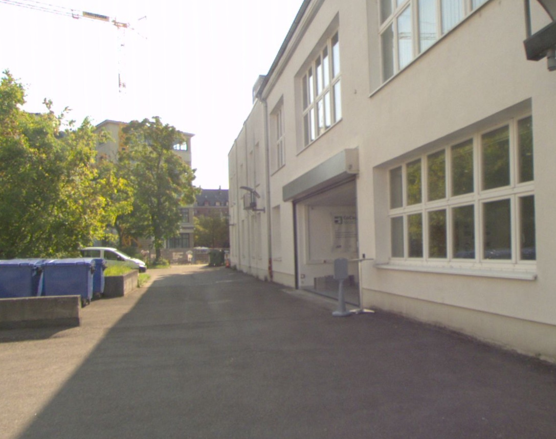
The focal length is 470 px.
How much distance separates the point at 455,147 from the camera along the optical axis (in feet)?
23.9

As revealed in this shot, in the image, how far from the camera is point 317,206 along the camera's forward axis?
54.4 ft

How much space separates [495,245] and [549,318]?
687 centimetres

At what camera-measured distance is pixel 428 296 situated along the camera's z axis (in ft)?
24.9

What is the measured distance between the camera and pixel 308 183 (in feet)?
44.2

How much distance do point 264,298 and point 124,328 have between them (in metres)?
6.08

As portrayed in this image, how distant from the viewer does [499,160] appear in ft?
25.2

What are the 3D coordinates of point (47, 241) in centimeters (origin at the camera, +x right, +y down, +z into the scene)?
(-837, 89, 1829)

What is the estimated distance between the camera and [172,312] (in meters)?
12.7

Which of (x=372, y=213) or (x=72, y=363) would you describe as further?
(x=372, y=213)

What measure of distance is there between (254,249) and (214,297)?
9.86m

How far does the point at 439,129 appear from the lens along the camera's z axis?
283 inches

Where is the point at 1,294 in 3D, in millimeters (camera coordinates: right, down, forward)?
(-7104, 2013, 12943)

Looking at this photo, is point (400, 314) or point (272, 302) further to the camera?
point (272, 302)

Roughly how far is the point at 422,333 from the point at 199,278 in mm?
19779

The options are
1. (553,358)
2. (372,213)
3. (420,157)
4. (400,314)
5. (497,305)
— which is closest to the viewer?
(553,358)

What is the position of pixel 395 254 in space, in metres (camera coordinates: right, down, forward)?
(2.63, 0.77, 9.92)

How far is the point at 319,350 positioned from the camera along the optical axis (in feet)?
22.9

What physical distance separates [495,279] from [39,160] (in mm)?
16477

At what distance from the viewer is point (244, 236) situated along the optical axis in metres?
29.9

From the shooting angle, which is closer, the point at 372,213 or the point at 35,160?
the point at 372,213

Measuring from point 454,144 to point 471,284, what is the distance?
2199mm

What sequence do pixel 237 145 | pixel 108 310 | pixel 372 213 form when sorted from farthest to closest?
pixel 237 145 > pixel 108 310 > pixel 372 213
